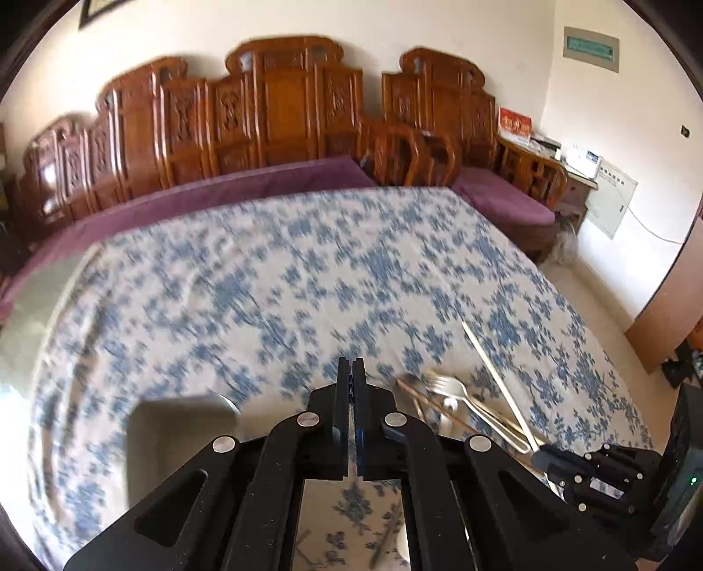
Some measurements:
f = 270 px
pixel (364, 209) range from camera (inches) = 21.6
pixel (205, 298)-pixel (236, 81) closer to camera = pixel (205, 298)
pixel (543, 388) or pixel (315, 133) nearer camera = pixel (543, 388)
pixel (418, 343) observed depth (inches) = 12.6
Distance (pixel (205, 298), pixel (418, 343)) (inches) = 11.7
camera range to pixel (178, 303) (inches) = 13.4
